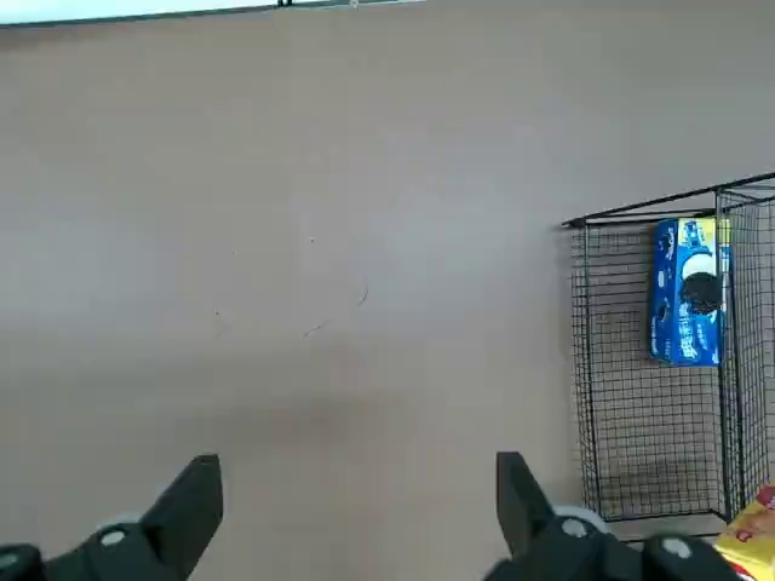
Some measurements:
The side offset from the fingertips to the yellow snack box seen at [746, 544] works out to 28.7 cm right.
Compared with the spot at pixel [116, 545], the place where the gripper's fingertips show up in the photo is higher.
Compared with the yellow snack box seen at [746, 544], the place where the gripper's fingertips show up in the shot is higher.
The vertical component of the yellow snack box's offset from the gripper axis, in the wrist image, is 16.5 cm down.
